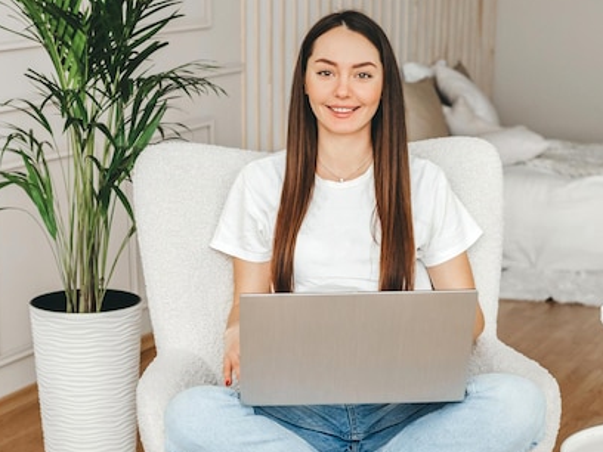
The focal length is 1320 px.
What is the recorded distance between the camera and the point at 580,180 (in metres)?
5.04

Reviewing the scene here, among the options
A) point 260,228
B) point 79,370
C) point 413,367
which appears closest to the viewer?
point 413,367

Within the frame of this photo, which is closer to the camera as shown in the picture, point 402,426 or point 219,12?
point 402,426

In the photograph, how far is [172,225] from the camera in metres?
2.31

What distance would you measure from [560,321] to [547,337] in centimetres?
23

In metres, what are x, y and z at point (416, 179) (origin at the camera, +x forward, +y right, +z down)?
(2.28, 0.20, -0.08)

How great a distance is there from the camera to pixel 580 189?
5009mm

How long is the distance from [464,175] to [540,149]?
3.14 m

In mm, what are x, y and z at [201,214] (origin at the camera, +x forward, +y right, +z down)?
(2323, -174, -19)

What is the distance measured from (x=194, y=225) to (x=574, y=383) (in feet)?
5.98

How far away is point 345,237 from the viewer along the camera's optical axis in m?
2.24

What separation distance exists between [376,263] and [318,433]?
0.32 metres

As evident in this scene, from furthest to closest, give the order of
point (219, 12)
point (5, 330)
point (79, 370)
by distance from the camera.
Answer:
point (219, 12)
point (5, 330)
point (79, 370)

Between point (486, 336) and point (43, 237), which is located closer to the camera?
point (486, 336)

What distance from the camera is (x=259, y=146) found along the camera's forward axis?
4.65 meters

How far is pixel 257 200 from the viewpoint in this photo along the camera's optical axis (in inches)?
89.2

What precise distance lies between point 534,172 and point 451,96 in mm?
638

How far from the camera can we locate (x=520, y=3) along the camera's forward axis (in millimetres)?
7049

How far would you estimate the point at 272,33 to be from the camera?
15.2ft

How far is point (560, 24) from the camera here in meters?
6.98

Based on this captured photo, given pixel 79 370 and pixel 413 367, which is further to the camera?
pixel 79 370

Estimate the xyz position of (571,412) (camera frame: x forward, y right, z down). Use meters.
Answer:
(3.52, 0.72, 0.50)

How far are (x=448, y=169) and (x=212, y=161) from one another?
1.38 feet
